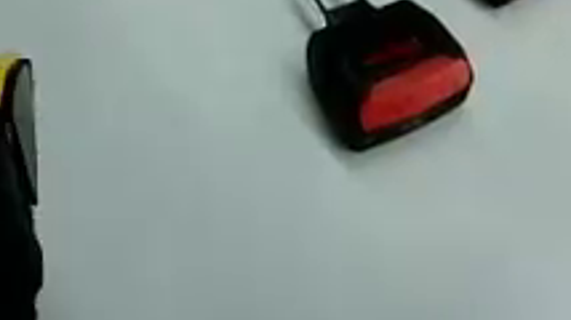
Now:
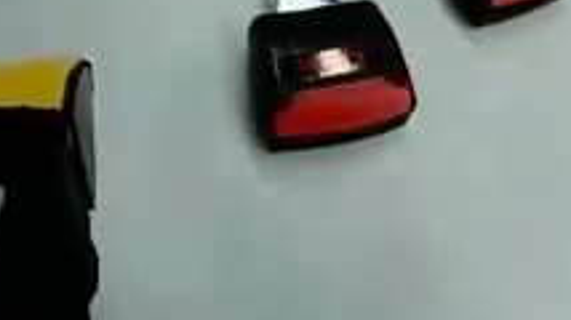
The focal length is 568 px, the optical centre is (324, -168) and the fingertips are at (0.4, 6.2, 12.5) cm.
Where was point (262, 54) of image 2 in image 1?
[328, 65]
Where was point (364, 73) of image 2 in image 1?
[426, 57]
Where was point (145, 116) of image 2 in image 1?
[228, 144]
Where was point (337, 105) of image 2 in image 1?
[409, 91]
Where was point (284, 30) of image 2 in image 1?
[345, 38]
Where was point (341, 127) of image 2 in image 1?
[416, 110]
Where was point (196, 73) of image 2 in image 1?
[265, 95]
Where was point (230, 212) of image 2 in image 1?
[326, 208]
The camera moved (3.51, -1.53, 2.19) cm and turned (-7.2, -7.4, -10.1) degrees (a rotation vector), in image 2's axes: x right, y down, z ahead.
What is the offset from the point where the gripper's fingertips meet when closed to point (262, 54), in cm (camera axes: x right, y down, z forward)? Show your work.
In image 1: (328, 65)
Lens distortion: noticeable, but triangulation still works here
Without the rotation = (328, 65) rotated by (7.2, 7.4, 10.1) degrees = (366, -10)
Disparity in x = 366 − 262 = 104 px
Pixels from centre = 366 − 324 = 42 px
Depth = (focal length × move right − pixels from centre × move ahead) / disparity = (568 × 3.51 − 42 × 2.19) / 104 = (1993.68 − 91.98) / 104 = 1901.7 / 104 = 18.3 cm
Right of the camera ≈ -2.1 cm
Down from the camera ≈ 7.6 cm
Offset = (right, down, depth) − fingertips = (-2.1, 7.6, 18.3) − (0.4, 6.2, 12.5) = (-2.5, 1.4, 5.8) cm
Is that point where the fingertips would close? no
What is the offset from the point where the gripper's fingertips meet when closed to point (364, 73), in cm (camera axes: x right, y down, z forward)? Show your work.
In image 1: (426, 57)
Lens distortion: noticeable, but triangulation still works here
Without the rotation = (426, 57) rotated by (7.2, 7.4, 10.1) degrees = (463, 3)
Disparity in x = 463 − 364 = 99 px
Pixels from centre = 463 − 324 = 139 px
Depth = (focal length × move right − pixels from centre × move ahead) / disparity = (568 × 3.51 − 139 × 2.19) / 99 = (1993.68 − 304.41) / 99 = 1689.27 / 99 = 17.1 cm
Right of the camera ≈ 1.3 cm
Down from the camera ≈ 7.8 cm
Offset = (right, down, depth) − fingertips = (1.3, 7.8, 17.1) − (0.4, 6.2, 12.5) = (0.9, 1.6, 4.6) cm
Is that point where the fingertips would close? no
